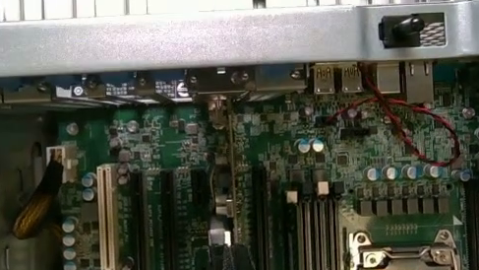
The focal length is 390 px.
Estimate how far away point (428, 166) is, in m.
0.26
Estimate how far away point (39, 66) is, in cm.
11.5
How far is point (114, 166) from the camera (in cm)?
25.8
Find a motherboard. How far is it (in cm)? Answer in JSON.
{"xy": [334, 205], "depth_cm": 25.8}
